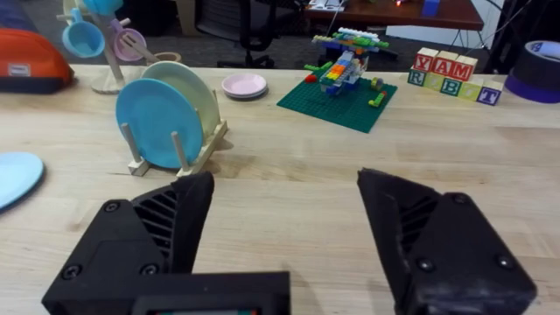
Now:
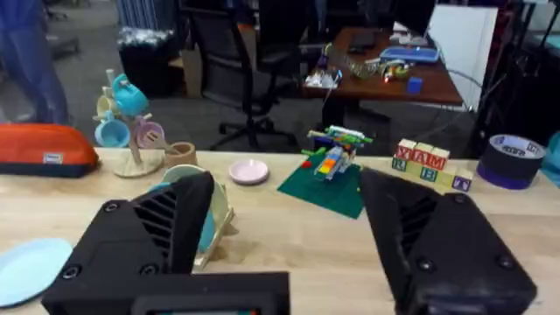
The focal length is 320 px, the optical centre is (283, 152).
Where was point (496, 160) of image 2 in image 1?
[533, 69]
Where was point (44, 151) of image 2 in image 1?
[7, 62]
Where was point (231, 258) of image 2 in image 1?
[224, 172]
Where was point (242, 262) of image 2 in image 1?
[237, 177]
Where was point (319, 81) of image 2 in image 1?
[324, 5]
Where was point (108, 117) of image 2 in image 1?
[76, 17]
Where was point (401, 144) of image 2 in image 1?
[420, 53]
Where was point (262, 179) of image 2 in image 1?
[260, 93]
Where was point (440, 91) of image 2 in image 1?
[459, 13]
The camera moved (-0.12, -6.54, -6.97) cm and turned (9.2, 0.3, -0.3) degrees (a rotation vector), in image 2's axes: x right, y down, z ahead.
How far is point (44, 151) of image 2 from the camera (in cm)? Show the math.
In image 1: (7, 62)
Lens distortion: small
Without the rotation = (7, 62) rotated by (-9.2, -0.3, 0.3) degrees = (13, 114)
Disparity in y = 114 - 151 = -37 px
Pixels from centre = 114 - 152 = -38 px
Depth = (focal length * move down - pixels from centre * move ahead) / disparity = (320 * (-6.54) - (-38) * (-6.97)) / (-37) = (-2092.8 - 264.86) / (-37) = -2357.66 / (-37) = 63.7 cm
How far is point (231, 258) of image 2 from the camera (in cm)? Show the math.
In image 1: (224, 172)
Lens distortion: small
Without the rotation = (224, 172) rotated by (-9.2, -0.3, 0.3) degrees = (221, 224)
Disparity in y = 224 - 258 = -34 px
Pixels from centre = 224 - 152 = 72 px
Depth = (focal length * move down - pixels from centre * move ahead) / disparity = (320 * (-6.54) - 72 * (-6.97)) / (-34) = (-2092.8 - (-501.84)) / (-34) = -1590.96 / (-34) = 46.8 cm
